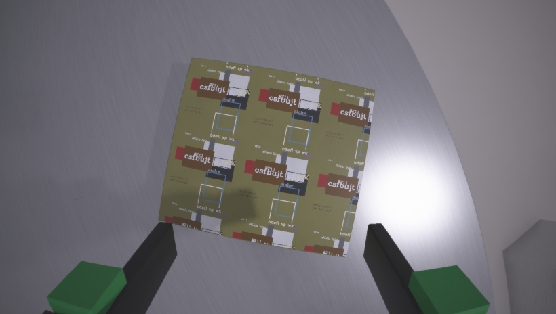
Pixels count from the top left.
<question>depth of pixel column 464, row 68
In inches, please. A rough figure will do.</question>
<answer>45 in</answer>
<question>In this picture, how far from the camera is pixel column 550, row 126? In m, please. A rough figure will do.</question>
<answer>1.14 m</answer>
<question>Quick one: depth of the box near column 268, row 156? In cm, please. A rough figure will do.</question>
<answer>21 cm</answer>
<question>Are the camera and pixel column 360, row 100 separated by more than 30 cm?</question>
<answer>nope</answer>
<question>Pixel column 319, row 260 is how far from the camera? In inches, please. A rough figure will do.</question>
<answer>9 in</answer>
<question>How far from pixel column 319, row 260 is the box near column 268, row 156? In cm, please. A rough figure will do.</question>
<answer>10 cm</answer>
